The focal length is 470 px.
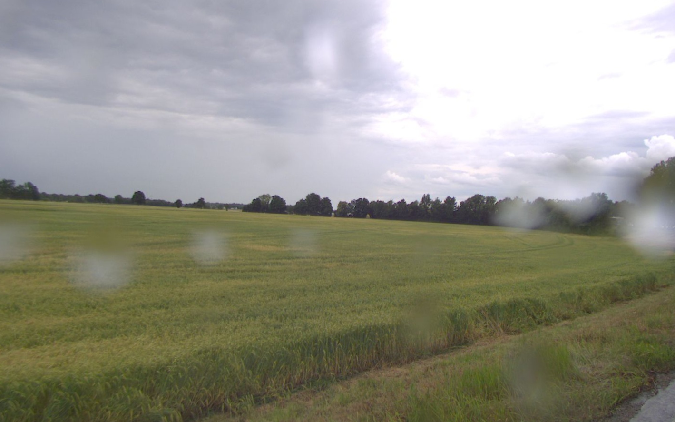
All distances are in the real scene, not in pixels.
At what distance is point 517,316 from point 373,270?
30.1 ft

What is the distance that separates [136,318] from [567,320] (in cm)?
939

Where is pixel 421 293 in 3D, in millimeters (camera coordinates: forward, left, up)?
(13442, -2403, -2281)

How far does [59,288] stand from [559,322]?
41.2ft

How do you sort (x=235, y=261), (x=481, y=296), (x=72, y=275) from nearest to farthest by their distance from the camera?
(x=481, y=296) < (x=72, y=275) < (x=235, y=261)

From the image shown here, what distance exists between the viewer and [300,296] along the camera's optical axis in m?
12.4

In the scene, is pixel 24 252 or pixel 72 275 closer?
pixel 72 275

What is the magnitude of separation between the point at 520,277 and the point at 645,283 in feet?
16.1

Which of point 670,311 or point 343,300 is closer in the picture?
point 670,311

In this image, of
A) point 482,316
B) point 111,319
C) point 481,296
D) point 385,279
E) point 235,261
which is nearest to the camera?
point 111,319

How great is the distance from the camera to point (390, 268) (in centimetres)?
2095

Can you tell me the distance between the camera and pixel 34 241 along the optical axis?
27.0 metres

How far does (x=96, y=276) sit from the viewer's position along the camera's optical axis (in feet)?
48.0

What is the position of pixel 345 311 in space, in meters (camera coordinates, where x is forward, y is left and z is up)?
(10.43, -0.18, -2.15)

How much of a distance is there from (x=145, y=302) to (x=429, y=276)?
435 inches

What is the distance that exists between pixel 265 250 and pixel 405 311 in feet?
59.0

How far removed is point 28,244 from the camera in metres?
24.7

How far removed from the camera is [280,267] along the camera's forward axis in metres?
19.5

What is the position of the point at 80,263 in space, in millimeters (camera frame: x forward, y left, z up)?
(17596, 9741, -1925)

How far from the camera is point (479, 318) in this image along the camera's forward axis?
1097 cm

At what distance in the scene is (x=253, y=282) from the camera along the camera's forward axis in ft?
46.9

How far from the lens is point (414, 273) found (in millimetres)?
18867

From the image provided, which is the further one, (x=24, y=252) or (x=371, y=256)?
(x=371, y=256)
